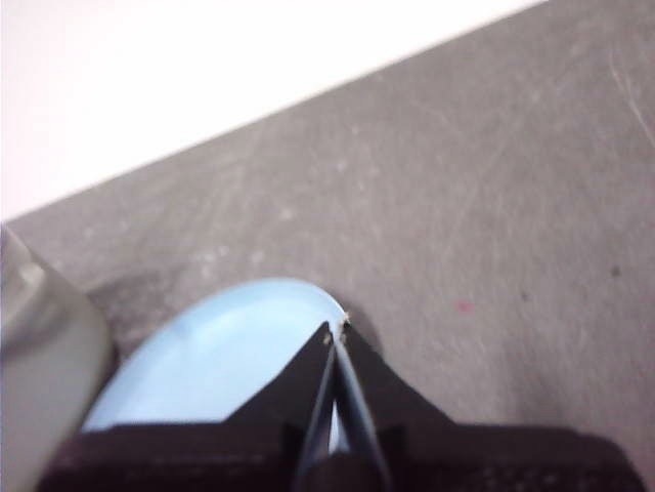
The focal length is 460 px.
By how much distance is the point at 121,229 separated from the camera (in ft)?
2.09

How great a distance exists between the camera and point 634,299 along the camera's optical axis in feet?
0.84

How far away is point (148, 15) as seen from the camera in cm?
69.4

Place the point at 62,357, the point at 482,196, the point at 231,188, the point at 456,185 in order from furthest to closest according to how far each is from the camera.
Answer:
the point at 231,188 > the point at 456,185 > the point at 482,196 > the point at 62,357

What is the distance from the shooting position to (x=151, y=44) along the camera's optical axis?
0.72 meters

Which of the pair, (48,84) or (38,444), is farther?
(48,84)

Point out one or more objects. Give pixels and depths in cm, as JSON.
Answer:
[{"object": "blue plate", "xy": [214, 359], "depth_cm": 35.4}]

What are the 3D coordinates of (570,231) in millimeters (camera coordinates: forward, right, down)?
(311, 157, -9)

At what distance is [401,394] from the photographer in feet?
0.29

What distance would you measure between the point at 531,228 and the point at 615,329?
0.324 feet

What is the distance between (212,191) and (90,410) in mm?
341

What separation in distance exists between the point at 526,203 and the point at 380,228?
0.387ft

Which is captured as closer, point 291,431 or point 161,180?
point 291,431

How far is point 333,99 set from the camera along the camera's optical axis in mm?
701

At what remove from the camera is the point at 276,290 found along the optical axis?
358mm

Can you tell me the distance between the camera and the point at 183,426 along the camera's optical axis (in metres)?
0.06

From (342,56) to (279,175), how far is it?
27.1cm

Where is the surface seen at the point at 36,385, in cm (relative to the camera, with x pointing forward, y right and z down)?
(29.6, -19.1, 9.0)
